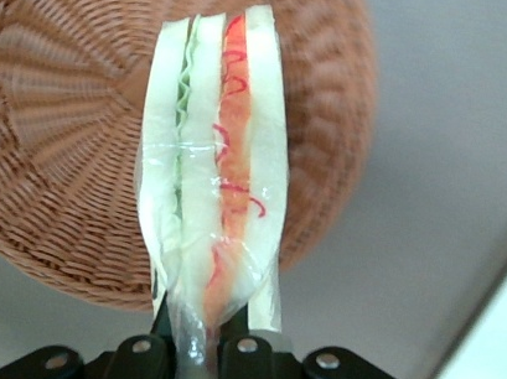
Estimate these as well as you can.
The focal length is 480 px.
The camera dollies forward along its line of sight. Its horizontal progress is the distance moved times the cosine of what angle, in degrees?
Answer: 70°
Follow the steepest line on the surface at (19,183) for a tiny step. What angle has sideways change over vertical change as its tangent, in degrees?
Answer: 36°
